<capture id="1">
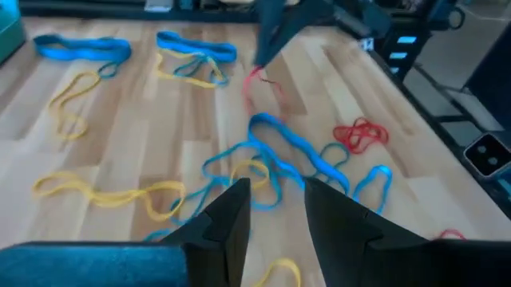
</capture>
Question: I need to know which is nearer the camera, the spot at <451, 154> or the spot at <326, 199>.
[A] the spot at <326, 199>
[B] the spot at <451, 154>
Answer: [A]

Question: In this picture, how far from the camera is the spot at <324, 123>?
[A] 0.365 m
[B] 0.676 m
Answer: [A]

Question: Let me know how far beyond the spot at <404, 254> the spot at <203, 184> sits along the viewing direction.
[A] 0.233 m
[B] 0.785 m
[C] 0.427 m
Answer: [A]

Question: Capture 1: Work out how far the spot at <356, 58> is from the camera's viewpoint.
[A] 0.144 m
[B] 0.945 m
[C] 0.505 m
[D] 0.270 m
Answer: [C]

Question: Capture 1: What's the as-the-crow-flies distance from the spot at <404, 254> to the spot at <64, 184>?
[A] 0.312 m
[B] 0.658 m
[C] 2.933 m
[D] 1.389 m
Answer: [A]

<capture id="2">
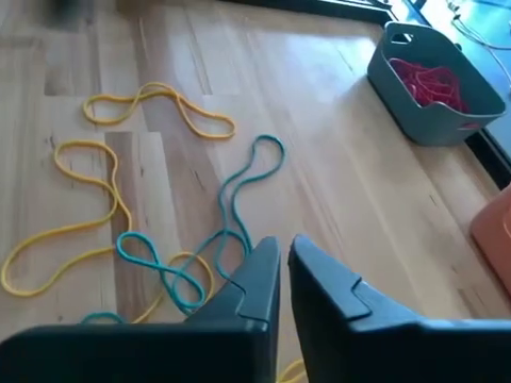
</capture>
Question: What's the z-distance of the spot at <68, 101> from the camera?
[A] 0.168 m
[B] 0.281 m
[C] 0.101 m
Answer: [B]

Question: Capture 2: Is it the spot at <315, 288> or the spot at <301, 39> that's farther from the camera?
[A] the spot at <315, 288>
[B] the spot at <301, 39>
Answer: [B]

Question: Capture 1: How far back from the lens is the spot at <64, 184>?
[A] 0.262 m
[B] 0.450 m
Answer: [A]

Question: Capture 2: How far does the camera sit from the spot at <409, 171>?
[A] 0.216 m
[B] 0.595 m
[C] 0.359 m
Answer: [C]

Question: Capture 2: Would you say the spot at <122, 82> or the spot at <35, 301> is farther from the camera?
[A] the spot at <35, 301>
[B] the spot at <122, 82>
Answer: [B]

